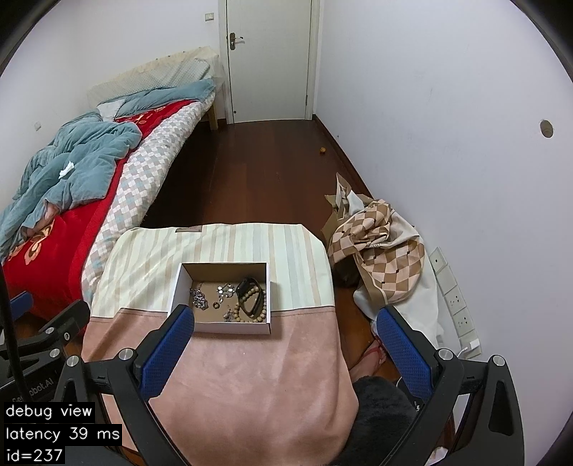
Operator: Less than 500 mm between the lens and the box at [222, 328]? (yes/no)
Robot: Yes.
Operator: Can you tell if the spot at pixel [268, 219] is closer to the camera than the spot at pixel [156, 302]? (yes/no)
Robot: No.
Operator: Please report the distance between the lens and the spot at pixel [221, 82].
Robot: 1613 mm.
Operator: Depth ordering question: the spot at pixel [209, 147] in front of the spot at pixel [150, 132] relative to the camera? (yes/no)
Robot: No.
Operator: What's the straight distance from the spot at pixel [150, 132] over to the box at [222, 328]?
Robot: 1151 mm.
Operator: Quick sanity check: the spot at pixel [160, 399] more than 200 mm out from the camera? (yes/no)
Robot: Yes.
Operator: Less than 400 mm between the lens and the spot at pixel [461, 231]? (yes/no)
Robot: No.
